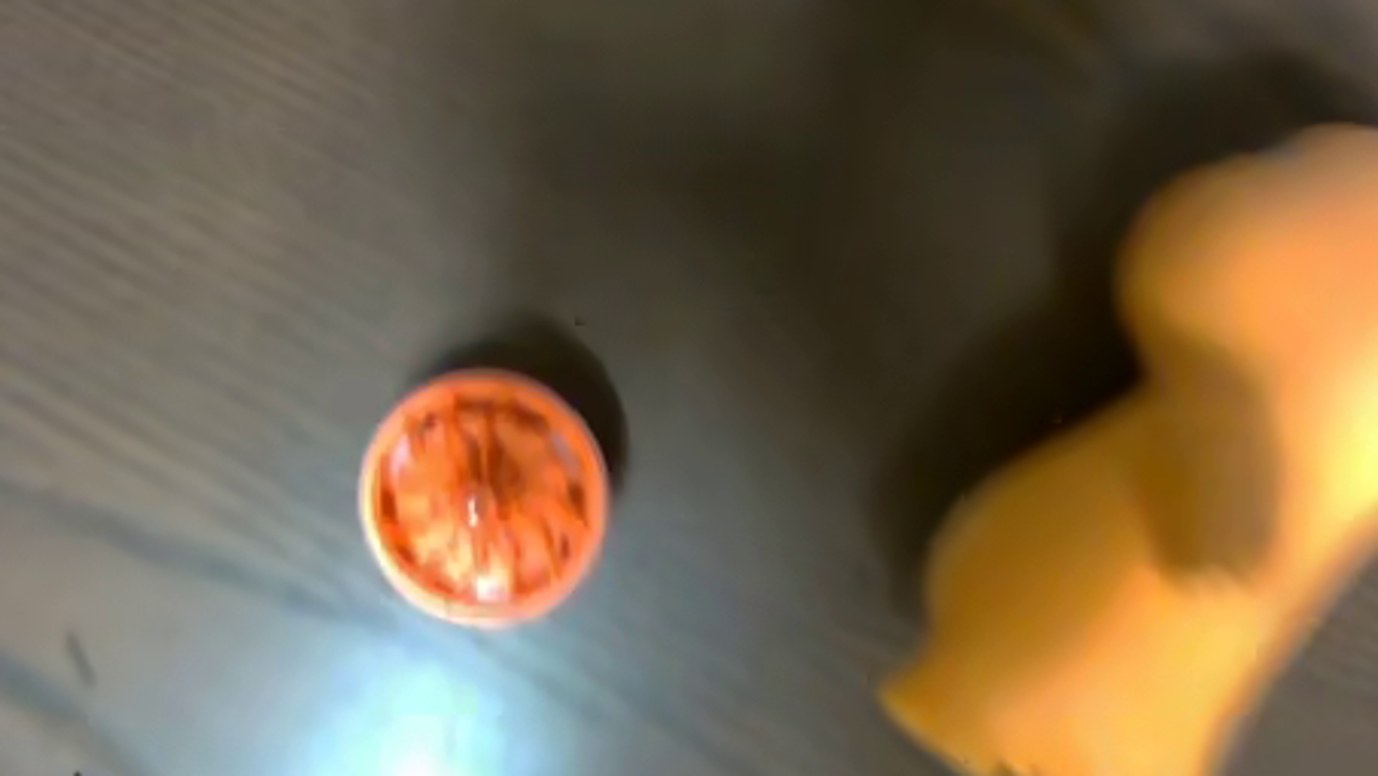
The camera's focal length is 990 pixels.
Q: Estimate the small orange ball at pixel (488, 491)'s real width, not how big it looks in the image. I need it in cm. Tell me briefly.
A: To grasp the small orange ball at pixel (488, 491), the gripper must open about 5 centimeters.
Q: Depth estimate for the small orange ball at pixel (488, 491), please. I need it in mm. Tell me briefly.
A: The small orange ball at pixel (488, 491) has a depth from the camera of 202 millimeters.
